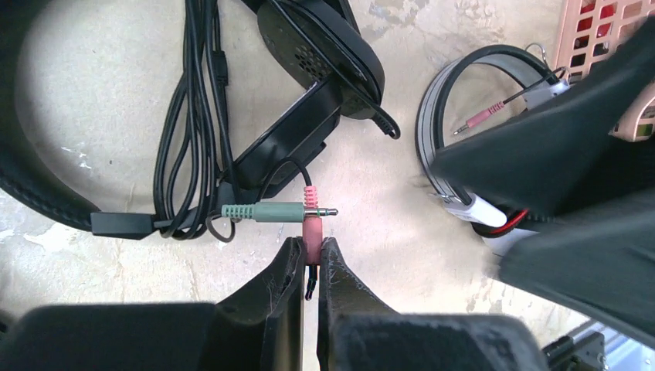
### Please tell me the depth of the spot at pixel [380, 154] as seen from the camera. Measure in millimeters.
280 mm.

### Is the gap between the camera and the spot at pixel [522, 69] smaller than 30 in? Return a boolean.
True

